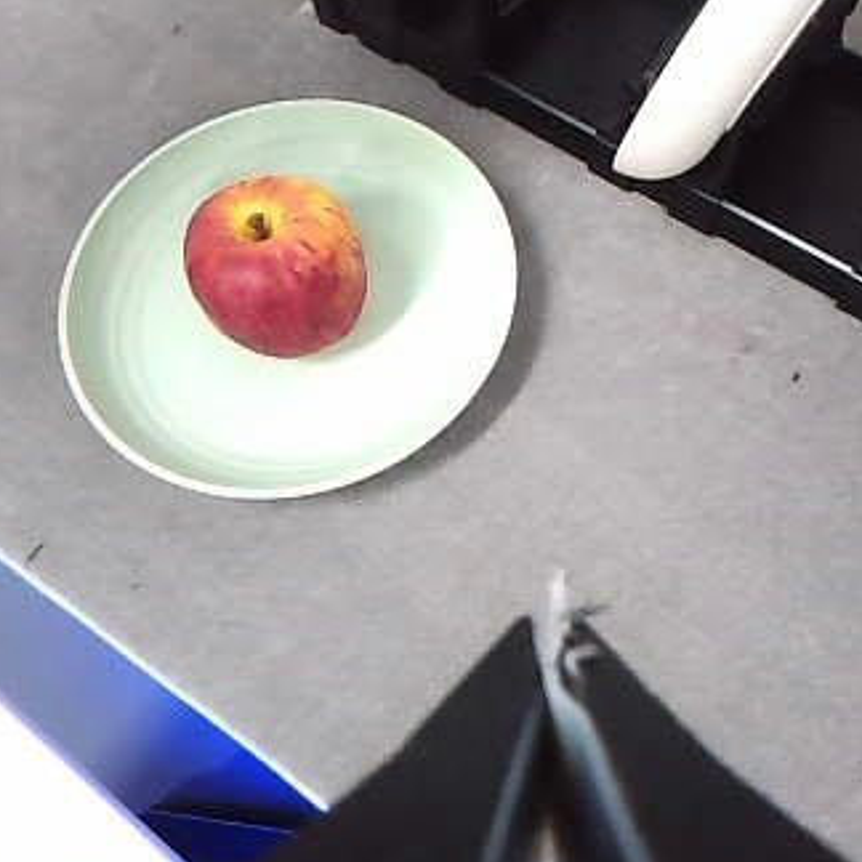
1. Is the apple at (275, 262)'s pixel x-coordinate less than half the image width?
Yes.
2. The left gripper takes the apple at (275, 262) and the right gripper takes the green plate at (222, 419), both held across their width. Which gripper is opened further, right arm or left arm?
Right arm.
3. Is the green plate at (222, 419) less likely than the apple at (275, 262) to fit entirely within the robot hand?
Yes.
